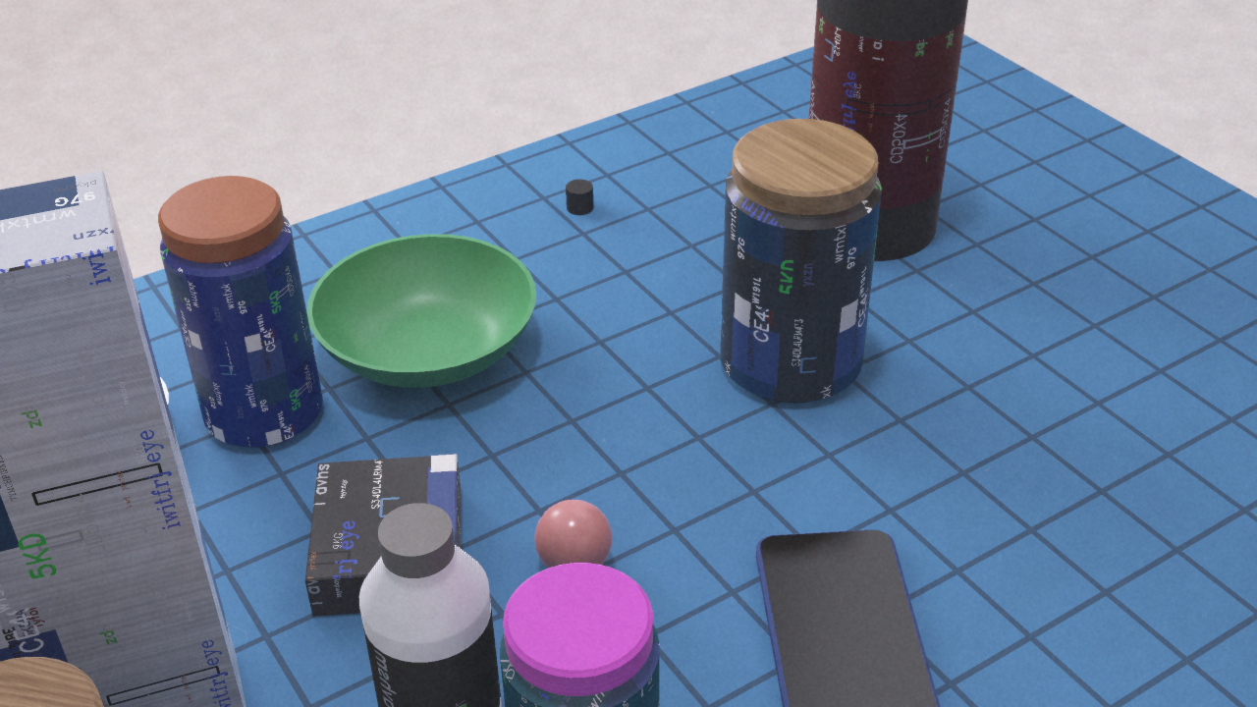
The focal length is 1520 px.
Q1. Quick one: pixel (375, 346) or the jar at (241, 309), which is farther out from the camera?
A1. Pixel (375, 346).

Q2. How long would a straight line from pixel (421, 252) to the cap at (579, 196) be?
A2. 4.9 in.

Q3. What's the z-distance of the cap at (579, 196) from the camera?
A3. 39.4 in.

Q4. From where this photo was taken, how far away is pixel (1018, 679)?
A4. 27.8 in.

Q5. Depth check: which is nearer the camera, pixel (525, 568) or pixel (29, 608)?
A5. Pixel (29, 608).

Q6. How far back from pixel (1074, 628) is pixel (332, 354) along the optical axis?
A6. 4.6 in.

Q7. Tell me the distance from the viewpoint to pixel (421, 252).
A7. 36.7 in.

Q8. Measure how far pixel (525, 568) and the jar at (241, 309) are from each other.
A8. 7.7 in.

